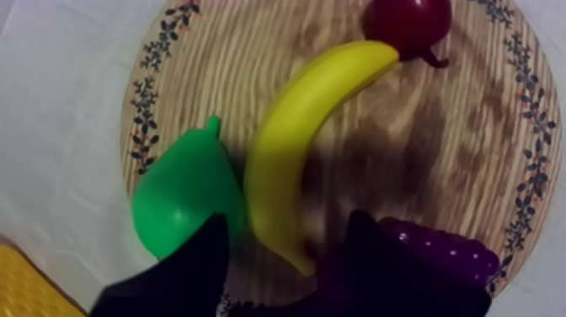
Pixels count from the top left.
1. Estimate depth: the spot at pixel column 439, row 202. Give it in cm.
Approximately 20.3 centimetres.
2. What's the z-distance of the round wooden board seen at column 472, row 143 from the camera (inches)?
The round wooden board seen at column 472, row 143 sits about 7.7 inches away.
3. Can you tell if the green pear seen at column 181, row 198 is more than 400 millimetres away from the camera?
Nope.
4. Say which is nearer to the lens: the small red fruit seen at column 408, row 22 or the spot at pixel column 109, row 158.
The small red fruit seen at column 408, row 22, it seems.
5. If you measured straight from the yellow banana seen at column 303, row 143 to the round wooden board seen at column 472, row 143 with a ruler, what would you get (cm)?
Straight line: 11.8 centimetres.
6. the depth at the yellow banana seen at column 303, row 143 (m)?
Estimated at 0.189 metres.
